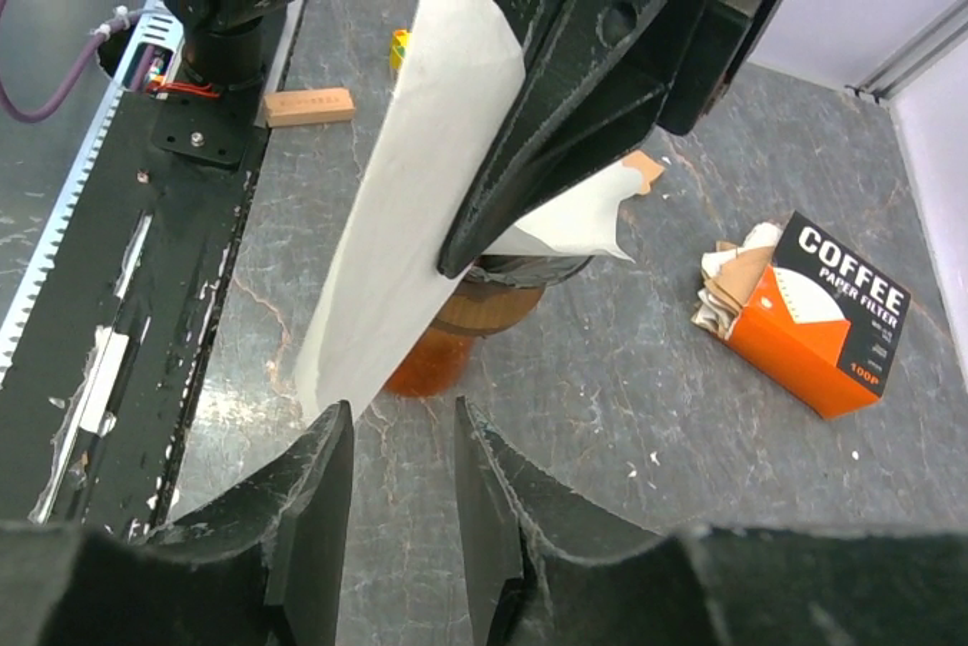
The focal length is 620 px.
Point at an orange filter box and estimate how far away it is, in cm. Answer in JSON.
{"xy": [815, 333], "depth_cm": 50.9}
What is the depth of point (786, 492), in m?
0.508
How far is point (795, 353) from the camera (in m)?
0.510
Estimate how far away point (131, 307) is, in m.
0.437
